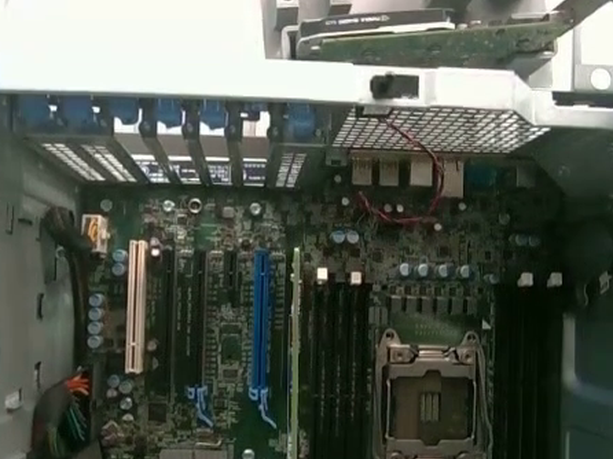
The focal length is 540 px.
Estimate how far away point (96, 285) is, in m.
0.363
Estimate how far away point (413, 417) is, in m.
0.363
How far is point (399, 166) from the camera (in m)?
0.354
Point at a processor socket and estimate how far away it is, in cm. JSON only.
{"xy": [425, 406], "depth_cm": 36.4}
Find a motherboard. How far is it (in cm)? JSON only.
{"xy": [330, 351], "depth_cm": 36.4}
